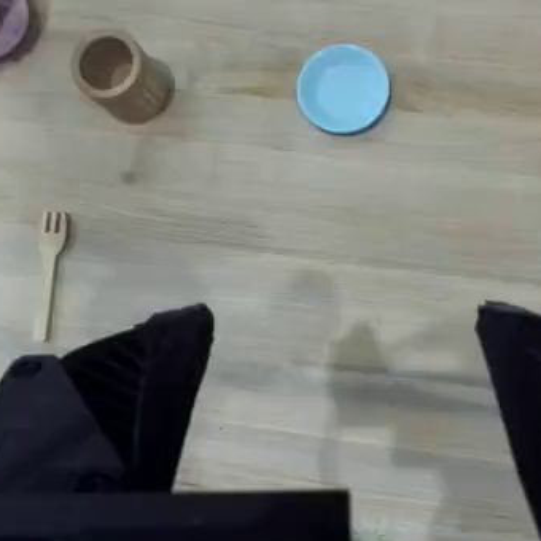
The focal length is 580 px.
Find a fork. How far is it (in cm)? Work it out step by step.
Pixel: (48, 274)
Endpoints: (48, 335), (54, 213)
Span in the image = √((54 − 48)² + (335 − 213)²) = 122 px
Actual span ≈ 10.7 cm
Depth = focal length × actual span / span in the image = 580 × 10.7 / 122 = 50.9 cm
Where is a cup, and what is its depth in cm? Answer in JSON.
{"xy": [120, 72], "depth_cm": 49.6}
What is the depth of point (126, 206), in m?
0.509
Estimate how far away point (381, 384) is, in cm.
47.9
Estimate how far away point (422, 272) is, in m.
0.486
